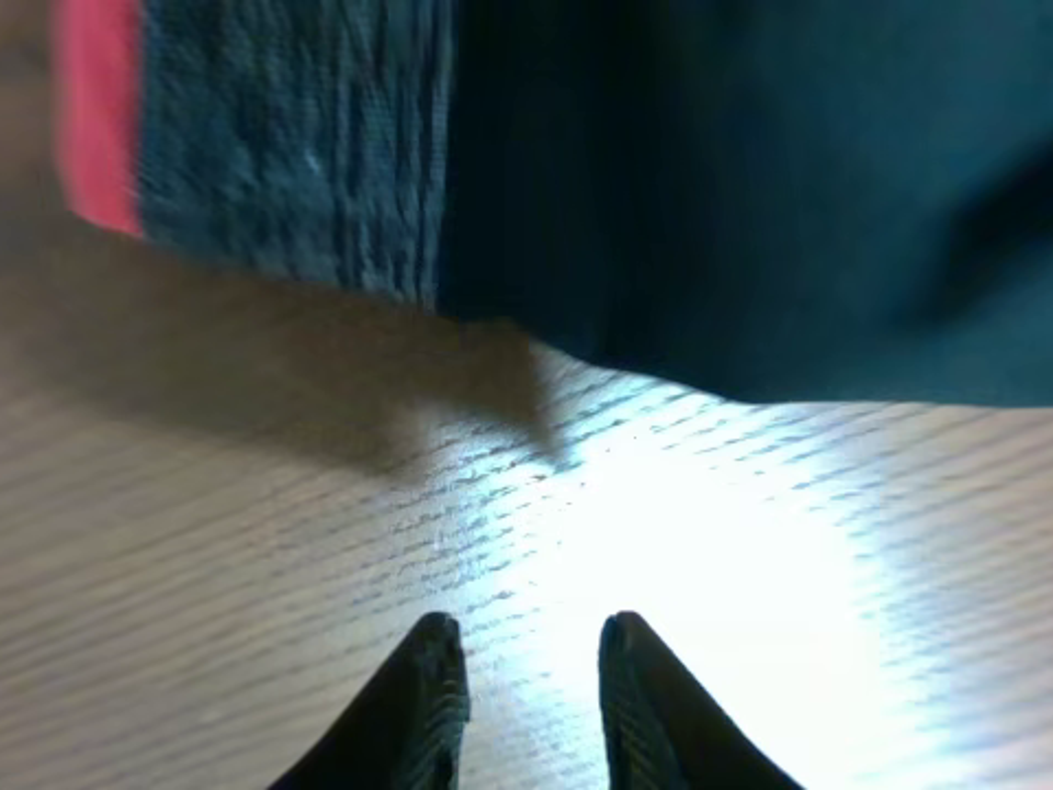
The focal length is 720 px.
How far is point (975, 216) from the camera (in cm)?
10.0
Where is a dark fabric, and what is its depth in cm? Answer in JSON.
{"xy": [297, 88], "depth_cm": 8.6}
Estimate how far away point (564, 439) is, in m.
0.11
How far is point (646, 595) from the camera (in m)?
0.13
